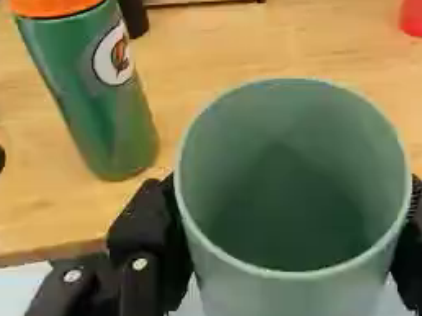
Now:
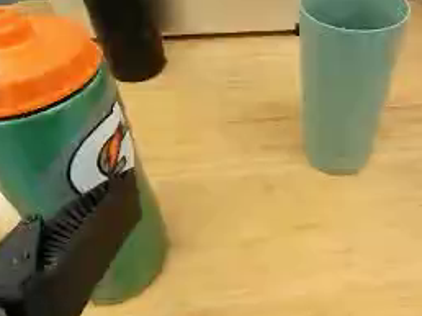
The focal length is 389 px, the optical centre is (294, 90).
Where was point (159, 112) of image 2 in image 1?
[145, 61]
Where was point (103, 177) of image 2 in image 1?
[115, 68]
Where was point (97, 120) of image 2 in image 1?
[110, 27]
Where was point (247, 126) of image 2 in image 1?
[218, 69]
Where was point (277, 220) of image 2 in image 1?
hidden
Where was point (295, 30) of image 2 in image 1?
out of view
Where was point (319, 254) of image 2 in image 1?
hidden
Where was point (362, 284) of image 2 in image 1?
hidden
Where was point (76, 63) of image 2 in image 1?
out of view
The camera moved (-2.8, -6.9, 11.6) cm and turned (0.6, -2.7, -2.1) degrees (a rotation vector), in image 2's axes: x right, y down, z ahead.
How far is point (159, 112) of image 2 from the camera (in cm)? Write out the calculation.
In image 1: (145, 61)
Lens distortion: small
With the camera's turn undone = (145, 61) rotated by (-0.6, 2.7, 2.1) degrees = (167, 61)
Disparity in y = 61 - 112 = -51 px
Pixels from centre = 61 - 90 = -29 px
Depth = (focal length * move down - pixels from centre * move ahead) / disparity = (389 * (-6.9) - (-29) * 11.6) / (-51) = (-2684.1 - (-336.4)) / (-51) = -2347.7 / (-51) = 46.0 cm
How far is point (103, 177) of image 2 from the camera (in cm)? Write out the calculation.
In image 1: (115, 68)
Lens distortion: small
With the camera's turn undone = (115, 68) rotated by (-0.6, 2.7, 2.1) degrees = (138, 66)
Disparity in y = 66 - 177 = -111 px
Pixels from centre = 66 - 90 = -24 px
Depth = (focal length * move down - pixels from centre * move ahead) / disparity = (389 * (-6.9) - (-24) * 11.6) / (-111) = (-2684.1 - (-278.4)) / (-111) = -2405.7 / (-111) = 21.7 cm
